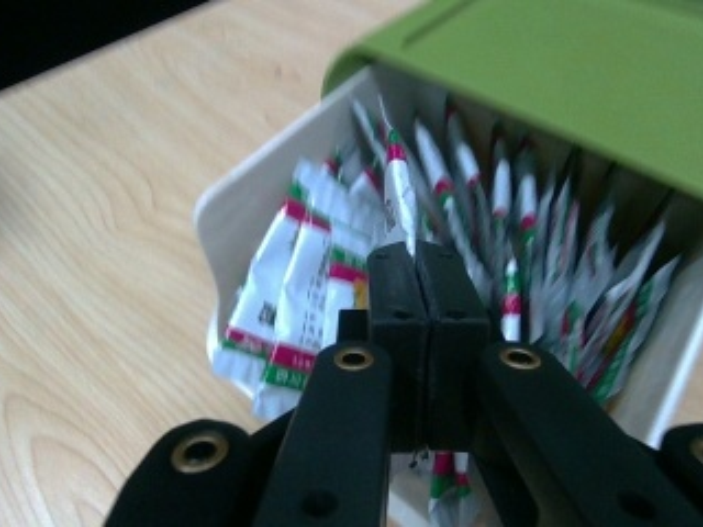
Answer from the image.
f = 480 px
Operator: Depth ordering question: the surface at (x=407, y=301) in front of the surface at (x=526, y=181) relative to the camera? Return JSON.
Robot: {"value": true}
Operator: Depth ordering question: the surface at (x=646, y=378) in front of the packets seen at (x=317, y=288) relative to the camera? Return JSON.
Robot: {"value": true}
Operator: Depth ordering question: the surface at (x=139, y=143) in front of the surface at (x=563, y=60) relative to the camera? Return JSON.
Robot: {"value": false}
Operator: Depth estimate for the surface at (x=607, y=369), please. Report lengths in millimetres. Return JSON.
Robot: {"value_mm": 148}
